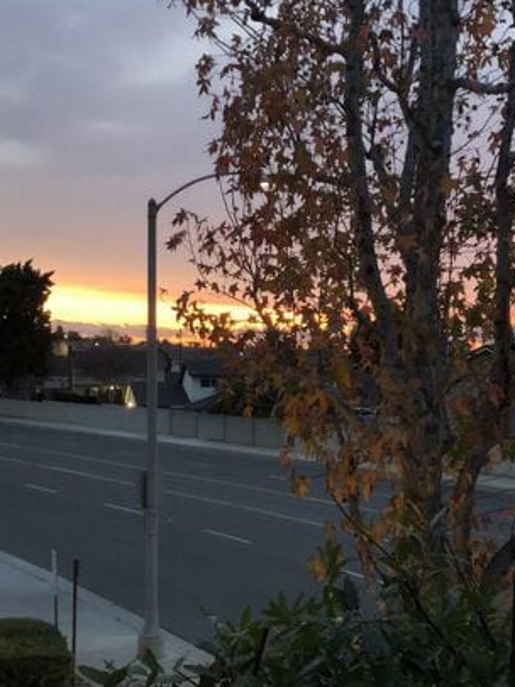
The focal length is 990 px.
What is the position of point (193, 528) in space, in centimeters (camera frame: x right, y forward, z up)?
(-168, 2577, -490)

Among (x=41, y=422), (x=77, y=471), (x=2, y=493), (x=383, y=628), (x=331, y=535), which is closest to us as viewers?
(x=383, y=628)

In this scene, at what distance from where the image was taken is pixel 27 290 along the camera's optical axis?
257ft

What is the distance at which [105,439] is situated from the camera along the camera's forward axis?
53.8 m

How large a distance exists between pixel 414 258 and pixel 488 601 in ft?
7.07

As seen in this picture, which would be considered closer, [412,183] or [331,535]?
[331,535]

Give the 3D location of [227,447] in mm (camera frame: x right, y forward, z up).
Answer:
(-1487, 49177, -5226)

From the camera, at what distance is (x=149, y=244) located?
15.7 meters

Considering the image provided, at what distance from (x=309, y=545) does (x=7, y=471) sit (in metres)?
18.3

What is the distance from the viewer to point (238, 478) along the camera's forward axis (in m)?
36.8

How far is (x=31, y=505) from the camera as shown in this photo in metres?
29.9

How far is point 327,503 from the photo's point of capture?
98.8ft

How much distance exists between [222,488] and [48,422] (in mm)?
34435

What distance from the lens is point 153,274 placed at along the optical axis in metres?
15.9

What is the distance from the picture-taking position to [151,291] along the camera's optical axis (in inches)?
629

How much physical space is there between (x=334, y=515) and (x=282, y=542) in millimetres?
3454

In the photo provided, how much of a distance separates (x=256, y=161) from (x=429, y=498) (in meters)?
2.06

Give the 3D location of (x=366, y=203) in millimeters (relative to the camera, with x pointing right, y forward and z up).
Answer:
(572, 5257, 726)

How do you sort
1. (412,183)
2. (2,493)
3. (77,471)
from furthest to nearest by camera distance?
(77,471) > (2,493) > (412,183)

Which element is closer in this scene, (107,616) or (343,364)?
(343,364)

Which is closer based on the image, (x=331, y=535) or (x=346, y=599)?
(x=346, y=599)

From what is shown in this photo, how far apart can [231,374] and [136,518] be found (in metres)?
22.7

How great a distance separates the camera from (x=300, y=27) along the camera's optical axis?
19.4 feet
